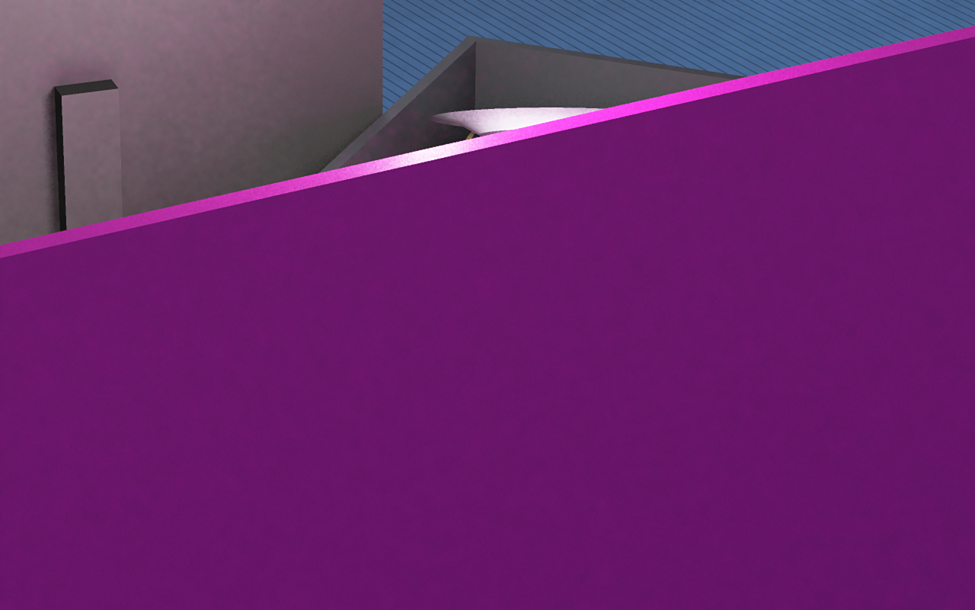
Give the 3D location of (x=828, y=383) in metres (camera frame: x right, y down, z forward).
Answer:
(0.280, 0.065, 3.015)

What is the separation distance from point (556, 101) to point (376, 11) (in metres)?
0.269

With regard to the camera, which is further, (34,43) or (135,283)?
(34,43)

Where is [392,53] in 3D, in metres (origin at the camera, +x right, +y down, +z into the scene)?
(-0.172, -0.455, 6.645)

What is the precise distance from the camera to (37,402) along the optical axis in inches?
102.49

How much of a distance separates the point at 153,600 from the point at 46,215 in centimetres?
82.7

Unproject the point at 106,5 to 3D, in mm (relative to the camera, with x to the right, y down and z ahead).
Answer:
(-355, -278, 3410)

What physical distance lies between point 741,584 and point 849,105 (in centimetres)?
42.0

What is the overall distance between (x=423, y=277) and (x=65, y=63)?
782mm

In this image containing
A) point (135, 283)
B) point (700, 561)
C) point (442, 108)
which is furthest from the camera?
point (442, 108)

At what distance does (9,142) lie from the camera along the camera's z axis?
11.252ft

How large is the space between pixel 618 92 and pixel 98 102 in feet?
1.831

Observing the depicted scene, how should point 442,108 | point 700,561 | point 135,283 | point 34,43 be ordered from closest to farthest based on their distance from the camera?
point 135,283, point 700,561, point 34,43, point 442,108

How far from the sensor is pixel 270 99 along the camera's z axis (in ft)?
11.522

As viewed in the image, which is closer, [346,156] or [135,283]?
[135,283]

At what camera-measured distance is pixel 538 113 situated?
3.455 m

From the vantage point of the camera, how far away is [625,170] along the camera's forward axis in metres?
2.814

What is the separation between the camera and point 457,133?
370.3 cm

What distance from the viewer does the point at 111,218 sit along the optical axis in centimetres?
347.1

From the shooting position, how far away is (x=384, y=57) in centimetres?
662.8

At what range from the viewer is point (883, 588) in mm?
3141

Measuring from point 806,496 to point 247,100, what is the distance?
2.490 feet
